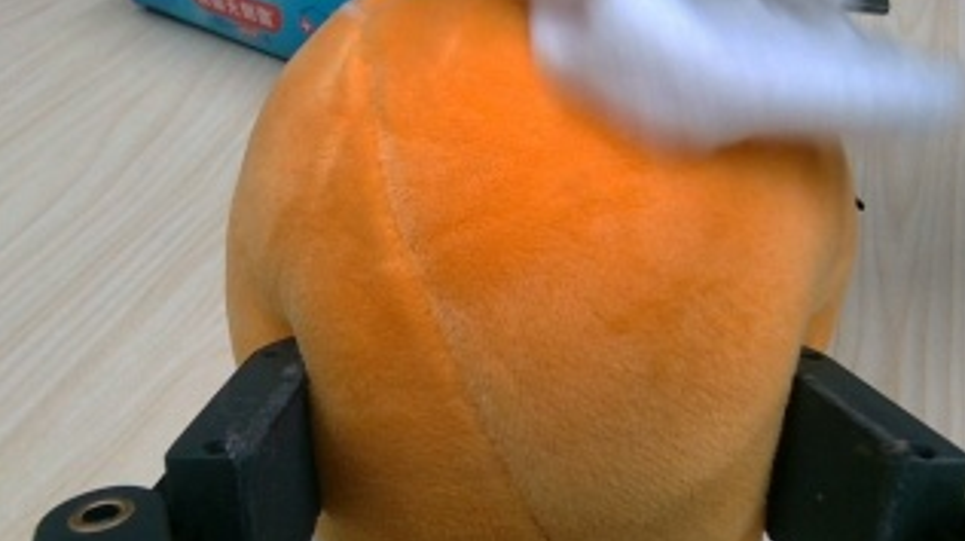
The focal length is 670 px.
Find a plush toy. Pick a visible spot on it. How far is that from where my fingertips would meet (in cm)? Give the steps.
Where the fingertips would meet: pixel (529, 377), depth ≈ 11.4 cm
Plush toy: pixel (548, 273), depth ≈ 6.9 cm
Forward = object depth − fingertip depth = 6.9 − 11.4 = -4.5 cm
Right of the fingertips ≈ -0.2 cm
Down from the fingertips ≈ -1.4 cm
Total distance = √(forward² + right² + down²) = √((-4.5)² + (-0.2)² + (-1.4)²) = 4.7 cm
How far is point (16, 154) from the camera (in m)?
0.27
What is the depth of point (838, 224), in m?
0.08
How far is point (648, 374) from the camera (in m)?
0.07
